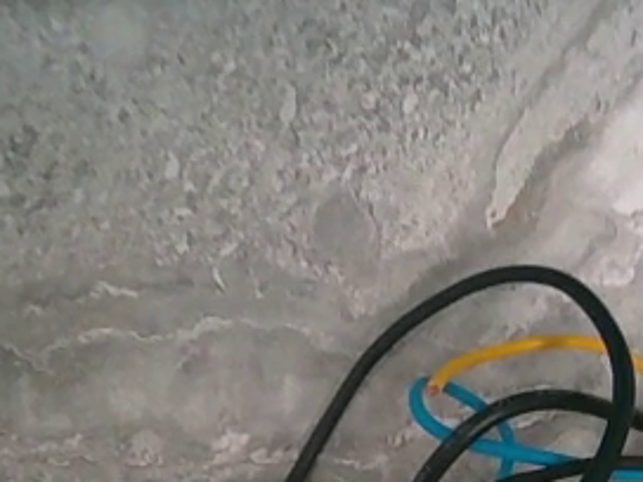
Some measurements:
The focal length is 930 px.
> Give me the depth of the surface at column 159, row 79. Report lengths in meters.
approximately 0.167 meters
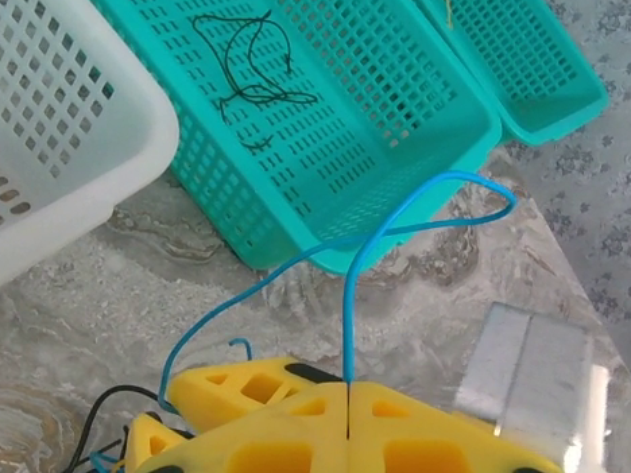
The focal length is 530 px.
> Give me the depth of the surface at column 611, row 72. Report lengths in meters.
approximately 0.595 meters
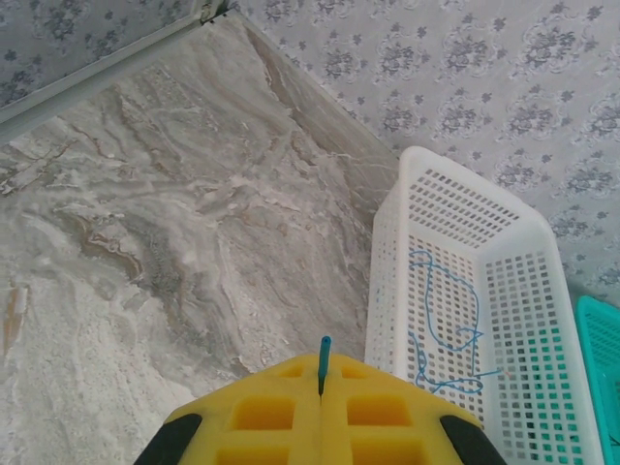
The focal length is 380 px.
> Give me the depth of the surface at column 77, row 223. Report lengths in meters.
approximately 0.326 meters
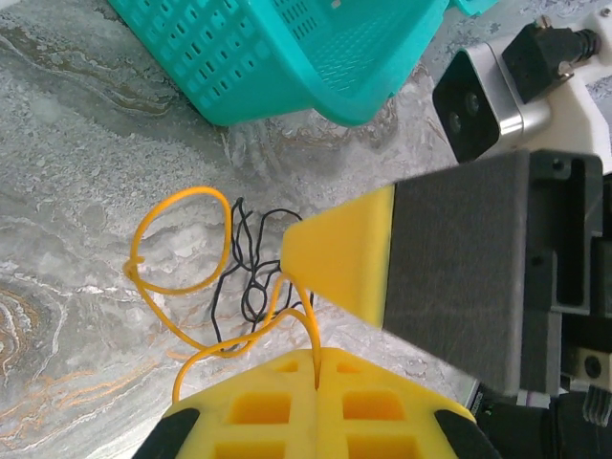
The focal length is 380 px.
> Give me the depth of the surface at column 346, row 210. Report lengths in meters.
approximately 0.098 meters
